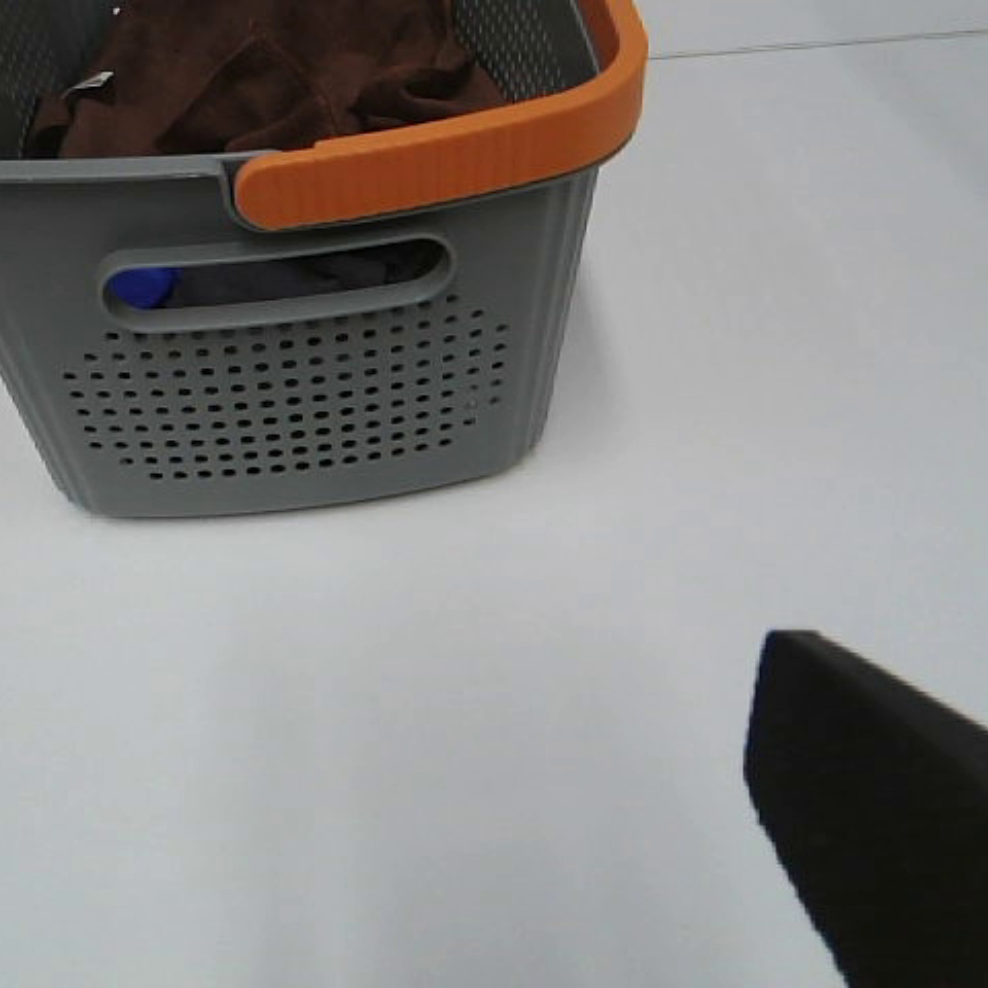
From the wrist camera view, how far is the dark reddish-brown towel at (289, 71) from the fingertips? No need to be exact.
Answer:
about 0.42 meters
